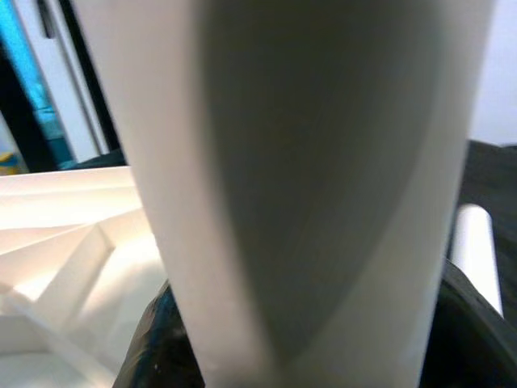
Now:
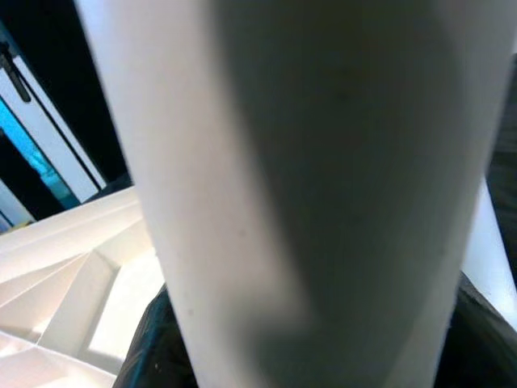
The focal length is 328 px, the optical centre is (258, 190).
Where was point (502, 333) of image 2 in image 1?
on the gripper
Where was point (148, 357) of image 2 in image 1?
on the gripper
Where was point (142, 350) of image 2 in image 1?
on the gripper
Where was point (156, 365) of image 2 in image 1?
on the gripper
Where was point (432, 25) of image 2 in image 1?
out of view
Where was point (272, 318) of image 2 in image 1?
out of view
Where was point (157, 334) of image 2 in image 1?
on the gripper
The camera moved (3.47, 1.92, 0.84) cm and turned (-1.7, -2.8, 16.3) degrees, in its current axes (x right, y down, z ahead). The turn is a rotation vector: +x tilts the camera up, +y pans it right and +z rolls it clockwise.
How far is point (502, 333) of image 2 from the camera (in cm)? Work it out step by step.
In image 1: it moves with the camera, so can't triangulate
Depth by eye ~ 6.0 cm
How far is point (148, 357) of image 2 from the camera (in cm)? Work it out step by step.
In image 1: it moves with the camera, so can't triangulate
Depth by eye ~ 5.9 cm
